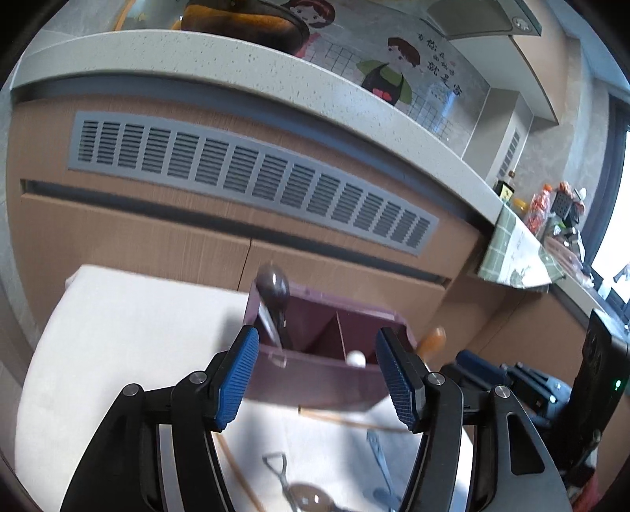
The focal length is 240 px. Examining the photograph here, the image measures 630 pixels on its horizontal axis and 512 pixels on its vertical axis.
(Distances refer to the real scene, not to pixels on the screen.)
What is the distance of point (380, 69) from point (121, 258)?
0.982m

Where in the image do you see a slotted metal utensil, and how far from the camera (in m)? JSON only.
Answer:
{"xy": [276, 465], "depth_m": 0.174}

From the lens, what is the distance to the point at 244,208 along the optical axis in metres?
0.295

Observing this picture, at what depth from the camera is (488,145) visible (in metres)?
0.814

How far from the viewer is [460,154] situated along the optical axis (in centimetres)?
94.7

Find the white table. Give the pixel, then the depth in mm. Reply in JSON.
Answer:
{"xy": [118, 335], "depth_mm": 205}

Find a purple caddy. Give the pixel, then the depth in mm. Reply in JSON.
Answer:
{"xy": [315, 378], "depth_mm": 202}

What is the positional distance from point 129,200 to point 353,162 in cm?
30.6

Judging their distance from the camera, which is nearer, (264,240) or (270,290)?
(270,290)

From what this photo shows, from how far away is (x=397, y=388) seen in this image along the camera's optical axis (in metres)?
0.081

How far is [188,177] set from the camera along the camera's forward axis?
9.86 inches

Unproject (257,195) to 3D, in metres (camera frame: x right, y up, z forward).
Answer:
(-0.074, 0.090, 0.290)

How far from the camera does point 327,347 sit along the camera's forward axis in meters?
0.254

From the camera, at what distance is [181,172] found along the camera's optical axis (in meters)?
0.244

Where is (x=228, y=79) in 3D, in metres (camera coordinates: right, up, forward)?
(-0.091, 0.192, 0.183)

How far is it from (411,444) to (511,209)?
3.415 feet

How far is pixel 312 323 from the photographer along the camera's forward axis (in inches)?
10.51

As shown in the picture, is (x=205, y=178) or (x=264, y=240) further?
(x=264, y=240)

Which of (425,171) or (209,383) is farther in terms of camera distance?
(425,171)

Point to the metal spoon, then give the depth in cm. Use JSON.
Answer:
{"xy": [272, 286], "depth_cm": 22.9}

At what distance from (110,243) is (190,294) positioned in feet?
0.496
